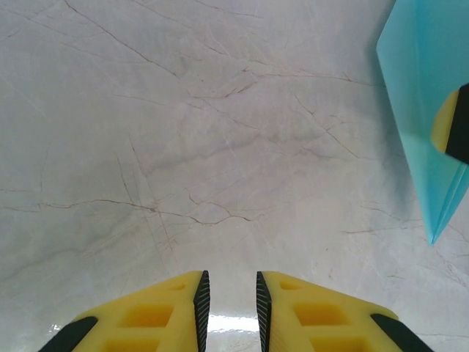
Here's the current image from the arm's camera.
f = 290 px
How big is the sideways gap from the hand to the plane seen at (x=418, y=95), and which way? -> Best guess: 5.3 inches right.
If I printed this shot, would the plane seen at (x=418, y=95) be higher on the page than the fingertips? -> Yes.
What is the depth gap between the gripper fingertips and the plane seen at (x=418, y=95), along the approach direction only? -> About 5.6 inches along the axis.
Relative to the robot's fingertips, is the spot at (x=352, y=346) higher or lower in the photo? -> In the photo, the spot at (x=352, y=346) appears lower than the robot's fingertips.
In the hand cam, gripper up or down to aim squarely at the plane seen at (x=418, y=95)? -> The answer is up.
